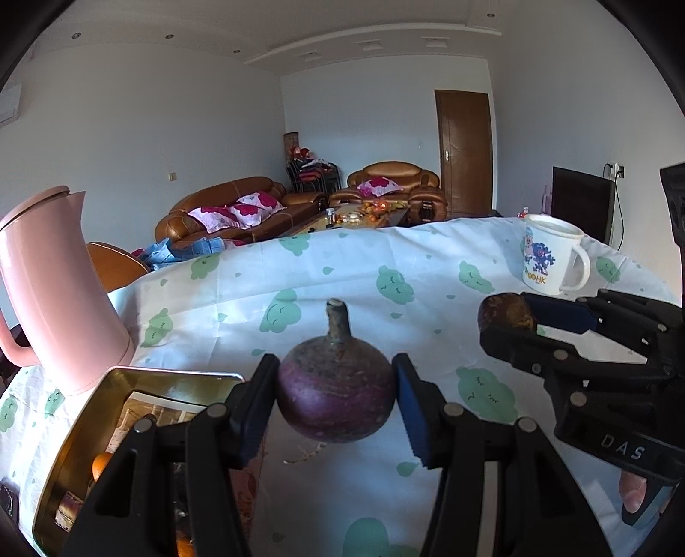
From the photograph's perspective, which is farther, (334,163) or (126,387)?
(334,163)

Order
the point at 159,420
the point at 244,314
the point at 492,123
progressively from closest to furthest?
the point at 159,420, the point at 244,314, the point at 492,123

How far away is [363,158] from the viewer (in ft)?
12.624

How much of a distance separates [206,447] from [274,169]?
437.9cm

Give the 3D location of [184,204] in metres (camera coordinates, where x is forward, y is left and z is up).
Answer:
(2.195, 1.507, 0.883)

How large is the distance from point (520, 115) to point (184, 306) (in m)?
3.674

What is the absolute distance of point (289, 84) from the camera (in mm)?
3503

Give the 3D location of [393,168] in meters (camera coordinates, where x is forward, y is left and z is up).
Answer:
(3.428, -0.844, 1.802)

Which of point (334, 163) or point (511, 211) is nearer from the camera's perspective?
point (511, 211)

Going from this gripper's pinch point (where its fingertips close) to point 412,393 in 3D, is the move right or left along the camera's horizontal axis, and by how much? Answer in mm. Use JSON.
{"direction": "right", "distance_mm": 28}

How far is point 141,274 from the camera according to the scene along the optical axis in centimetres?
91.7

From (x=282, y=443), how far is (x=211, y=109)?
11.970 feet

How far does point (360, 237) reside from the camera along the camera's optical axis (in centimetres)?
35.7

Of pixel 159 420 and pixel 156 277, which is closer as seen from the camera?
pixel 159 420

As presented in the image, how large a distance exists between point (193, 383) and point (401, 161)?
4.045 meters

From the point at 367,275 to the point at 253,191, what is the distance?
10.236 feet

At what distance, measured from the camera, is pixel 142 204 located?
6.290 ft

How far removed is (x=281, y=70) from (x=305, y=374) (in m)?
5.064

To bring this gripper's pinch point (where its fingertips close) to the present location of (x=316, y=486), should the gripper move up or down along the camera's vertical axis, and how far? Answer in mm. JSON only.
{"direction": "down", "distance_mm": 84}

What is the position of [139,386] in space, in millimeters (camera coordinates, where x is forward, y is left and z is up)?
(179, 179, -86)

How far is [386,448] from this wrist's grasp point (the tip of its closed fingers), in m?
0.078

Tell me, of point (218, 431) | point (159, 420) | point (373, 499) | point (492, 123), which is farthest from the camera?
point (492, 123)

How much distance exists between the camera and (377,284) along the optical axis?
334 mm

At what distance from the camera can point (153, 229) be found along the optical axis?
6.862 ft

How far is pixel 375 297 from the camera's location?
1.032ft

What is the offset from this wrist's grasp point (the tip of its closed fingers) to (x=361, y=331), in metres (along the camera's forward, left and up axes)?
(0.133, -0.026, -0.004)

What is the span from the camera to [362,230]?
0.368 meters
